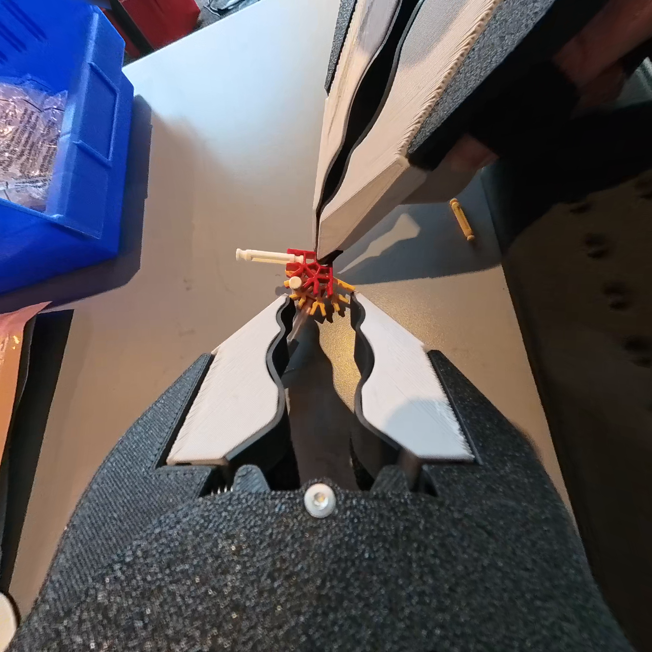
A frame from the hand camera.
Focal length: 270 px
Which is farther away in this picture, the spot at (221, 378) or the spot at (122, 357)?
Options: the spot at (122, 357) | the spot at (221, 378)
the spot at (122, 357)

Estimate the real-world distance between the spot at (36, 16) and the spot at (221, 378).
Options: 0.214 m | 0.355 m
0.355 m

Please determine how far apart the spot at (260, 166) and the spot at (122, 357) are.
Options: 0.040 m | 0.020 m | 0.167 m | 0.082 m
0.167 m

I'd like the distance from the camera to the spot at (349, 426).
Options: 0.139 m | 0.271 m | 0.071 m | 0.530 m
0.139 m

How far does the camera sit from the spot at (330, 176)?
Options: 0.366 m | 0.206 m | 0.116 m | 0.648 m
0.116 m

Between the spot at (524, 260) and the spot at (36, 16), which is further from where the shot was taken?
Options: the spot at (36, 16) | the spot at (524, 260)
the spot at (36, 16)

